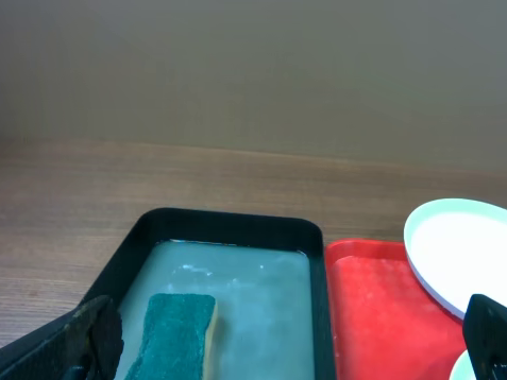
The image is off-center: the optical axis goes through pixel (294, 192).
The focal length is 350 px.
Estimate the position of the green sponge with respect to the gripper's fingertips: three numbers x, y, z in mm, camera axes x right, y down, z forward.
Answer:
[-84, 64, 166]
